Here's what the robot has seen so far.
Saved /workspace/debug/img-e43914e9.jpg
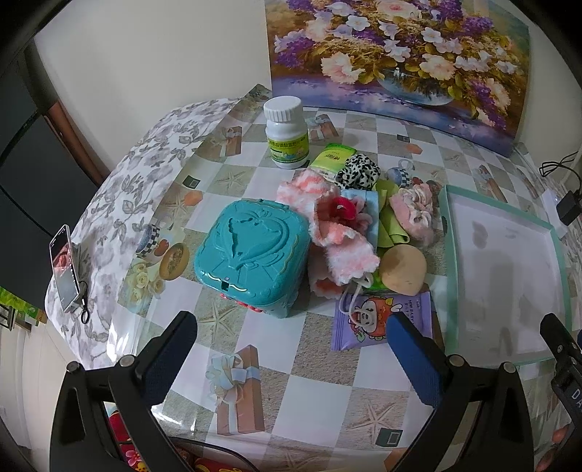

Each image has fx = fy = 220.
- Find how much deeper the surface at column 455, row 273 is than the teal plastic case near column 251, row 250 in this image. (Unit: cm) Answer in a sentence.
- The depth offset of the surface at column 455, row 273 relative to the teal plastic case near column 251, row 250 is 3.0 centimeters.
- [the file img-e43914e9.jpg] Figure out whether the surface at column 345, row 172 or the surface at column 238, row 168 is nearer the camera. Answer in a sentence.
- The surface at column 238, row 168 and the surface at column 345, row 172 differ in depth, and the closer of them is the surface at column 345, row 172.
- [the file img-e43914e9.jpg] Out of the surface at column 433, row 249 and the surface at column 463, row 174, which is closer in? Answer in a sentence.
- In the depth comparison of the surface at column 433, row 249 and the surface at column 463, row 174, the closer one is the surface at column 433, row 249.
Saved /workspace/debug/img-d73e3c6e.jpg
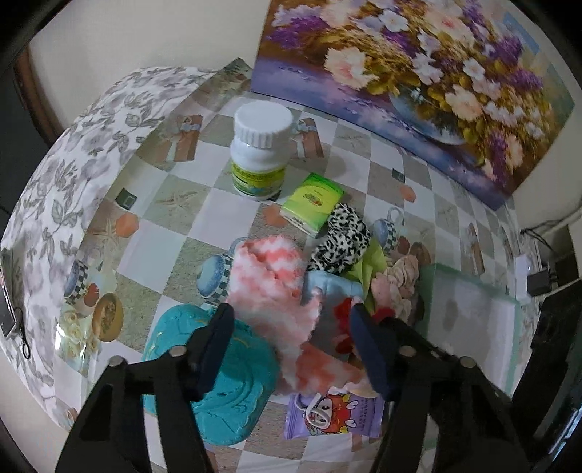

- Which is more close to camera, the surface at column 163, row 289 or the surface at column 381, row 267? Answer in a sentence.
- In the depth comparison of the surface at column 163, row 289 and the surface at column 381, row 267, the closer one is the surface at column 163, row 289.
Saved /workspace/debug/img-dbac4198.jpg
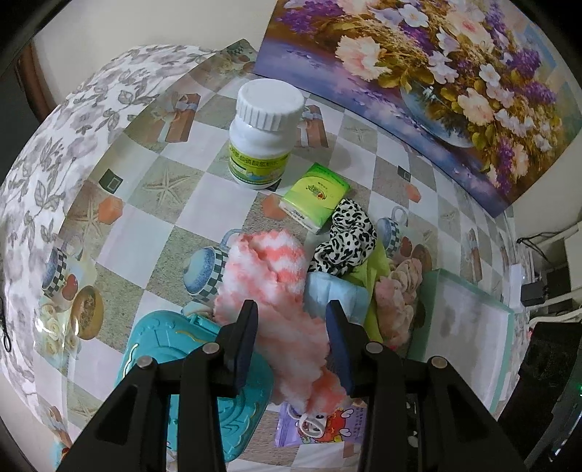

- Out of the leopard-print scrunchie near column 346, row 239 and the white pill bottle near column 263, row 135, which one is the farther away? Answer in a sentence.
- Between the leopard-print scrunchie near column 346, row 239 and the white pill bottle near column 263, row 135, the greater distance from the camera belongs to the leopard-print scrunchie.
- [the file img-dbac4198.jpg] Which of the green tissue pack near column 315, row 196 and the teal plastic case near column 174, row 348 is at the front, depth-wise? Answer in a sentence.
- Between the green tissue pack near column 315, row 196 and the teal plastic case near column 174, row 348, the one more in the foreground is the teal plastic case.
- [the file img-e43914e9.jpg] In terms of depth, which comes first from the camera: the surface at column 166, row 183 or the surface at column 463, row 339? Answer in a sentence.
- From the camera's viewpoint, the closer of the surface at column 166, row 183 and the surface at column 463, row 339 is the surface at column 463, row 339.
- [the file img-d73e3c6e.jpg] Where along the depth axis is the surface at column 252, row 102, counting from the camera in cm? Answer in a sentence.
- The z-distance from the camera to the surface at column 252, row 102 is 16.6 centimeters.
